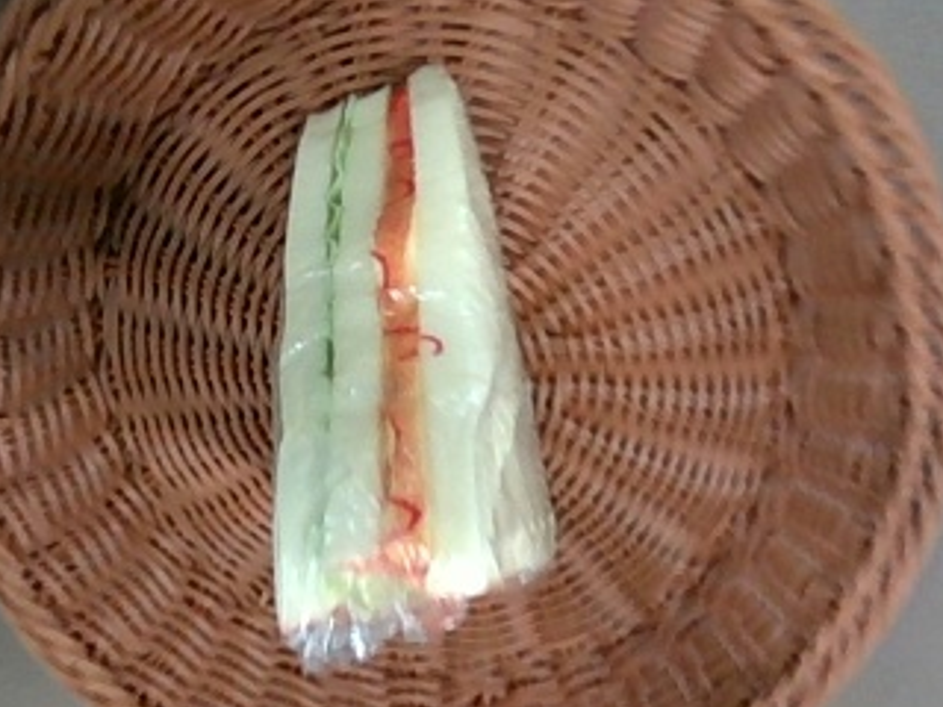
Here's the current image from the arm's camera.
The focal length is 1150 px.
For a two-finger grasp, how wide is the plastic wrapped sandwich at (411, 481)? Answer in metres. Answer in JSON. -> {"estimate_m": 0.060}
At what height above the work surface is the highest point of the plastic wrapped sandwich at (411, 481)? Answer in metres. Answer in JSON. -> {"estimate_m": 0.128}
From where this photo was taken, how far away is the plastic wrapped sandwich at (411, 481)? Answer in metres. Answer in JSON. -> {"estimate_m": 0.257}
